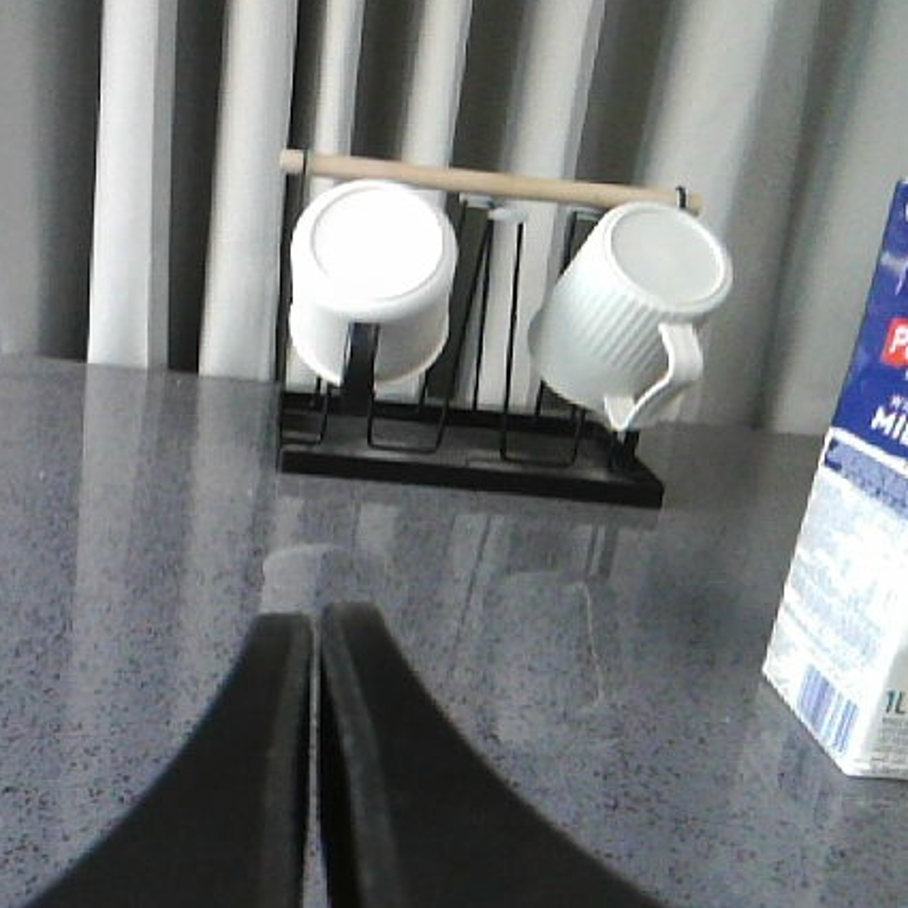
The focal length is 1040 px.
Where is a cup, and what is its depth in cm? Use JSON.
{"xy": [616, 349], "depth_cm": 55.3}
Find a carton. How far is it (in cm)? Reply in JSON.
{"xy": [891, 656], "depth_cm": 35.3}
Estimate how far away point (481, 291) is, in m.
0.720
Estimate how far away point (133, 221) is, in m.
0.737
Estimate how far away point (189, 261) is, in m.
0.773
